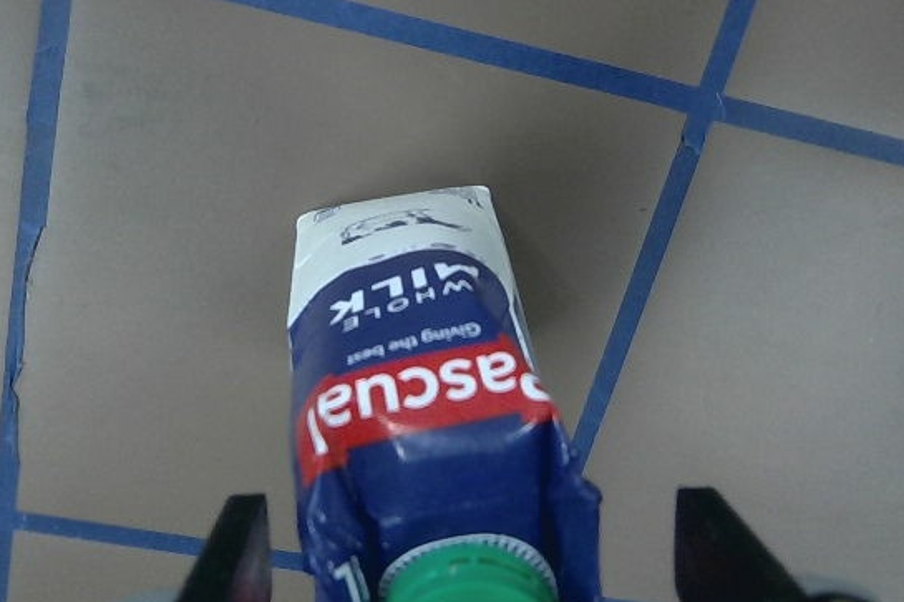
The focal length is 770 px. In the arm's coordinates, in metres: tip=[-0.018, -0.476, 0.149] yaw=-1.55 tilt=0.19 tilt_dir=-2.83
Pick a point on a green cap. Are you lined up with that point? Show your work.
Green cap: at (461, 587)
Spot straight below the gripper: (420, 280)
Offset right in the picture ≈ -0.006 m, ignoring height (the point only appears right of the landing spot because of the viewpoint)
Offset up in the picture ≈ 0.013 m, ignoring height (the point only appears below the landing spot because of the viewpoint)
Picture right, in the arm's axes = (cos(yaw), sin(yaw)) = (cos(-1.55), sin(-1.55)) = (0.021, -1.000)
Picture up, in the arm's axes = (-sin(yaw), cos(yaw)) = (1.000, 0.021)
Move = offset right × picture right + offset up × picture up = -0.006 × (0.021, -1.000) + 0.013 × (1.000, 0.021) = (0.013, 0.006) m
Goal = tip + move = (-0.018, -0.476) + (0.013, 0.006) = (-0.005, -0.470) m
Length of the move = √(0.013² + 0.006²) = 0.014 m
Lined up (within 0.02 m)? 0.014 < 0.02, so yes
